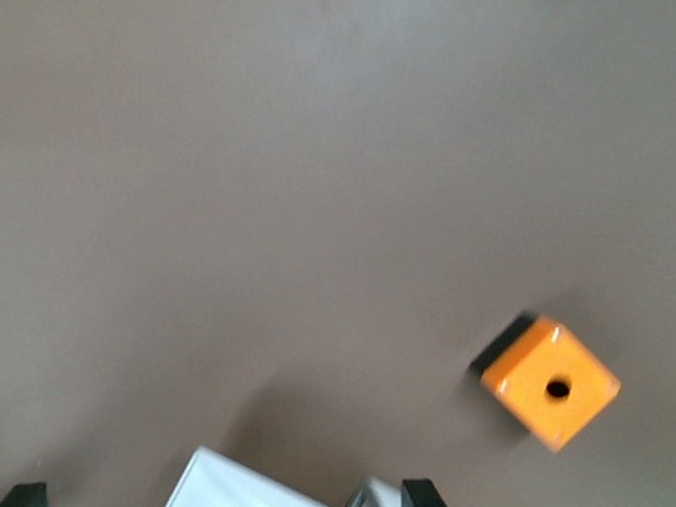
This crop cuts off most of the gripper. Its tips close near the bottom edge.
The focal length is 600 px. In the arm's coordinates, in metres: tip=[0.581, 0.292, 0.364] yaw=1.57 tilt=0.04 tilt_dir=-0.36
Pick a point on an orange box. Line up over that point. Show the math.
Orange box: pixel (551, 385)
Spot straight below the gripper: (253, 278)
Offset right in the image ≈ 0.245 m
Offset up in the image ≈ -0.086 m
Image right, in the arm's axes = (cos(yaw), sin(yaw)) = (cos(1.57), sin(1.57)) = (0.001, 1.000)
Image up, in the arm's axes = (-sin(yaw), cos(yaw)) = (-1.000, 0.001)
Move = offset right × image right + offset up × image up = 0.245 × (0.001, 1.000) + (-0.086) × (-1.000, 0.001) = (0.086, 0.245) m
Target = tip + move = (0.581, 0.292) + (0.086, 0.245) = (0.667, 0.537) m
Distance to move = √(0.086² + 0.245²) = 0.260 m
Lined up already (within 0.02 m)? 0.260 ≥ 0.02, so no
